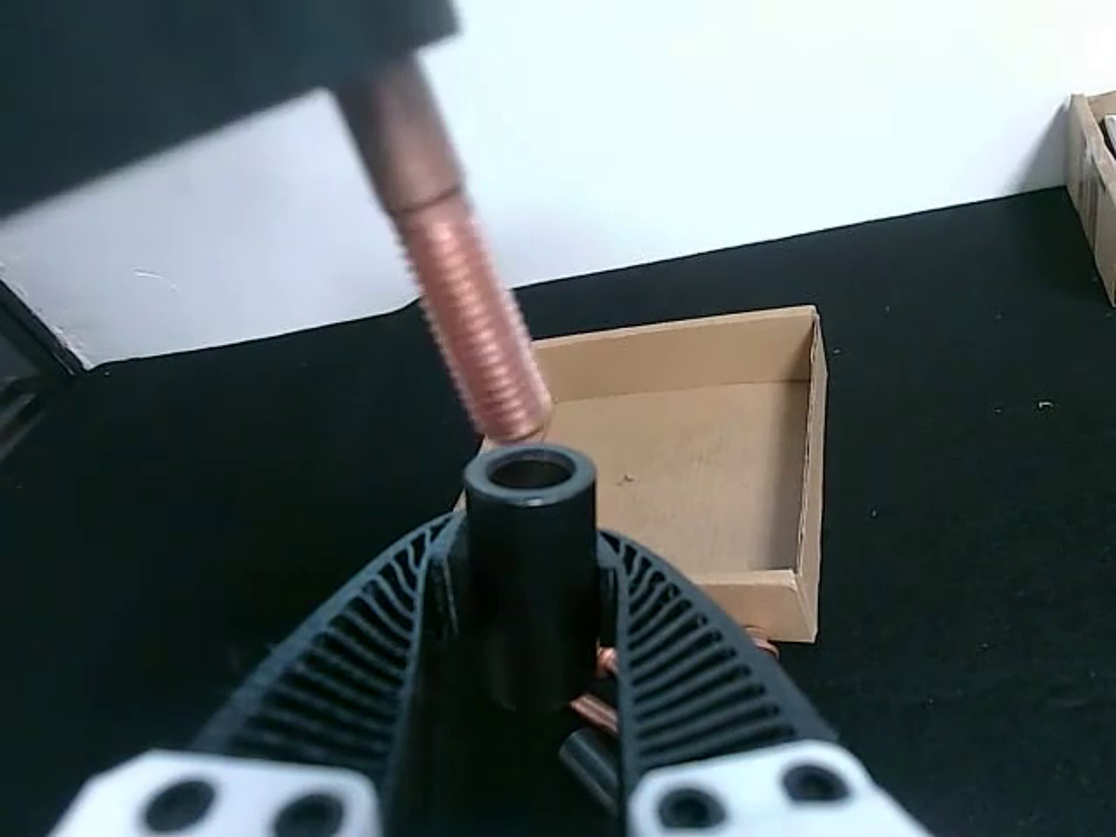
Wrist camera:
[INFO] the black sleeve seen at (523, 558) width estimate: 2 centimetres
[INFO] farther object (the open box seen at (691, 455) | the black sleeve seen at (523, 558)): The open box
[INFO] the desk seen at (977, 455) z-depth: 33 centimetres
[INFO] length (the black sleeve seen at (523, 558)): 4 centimetres
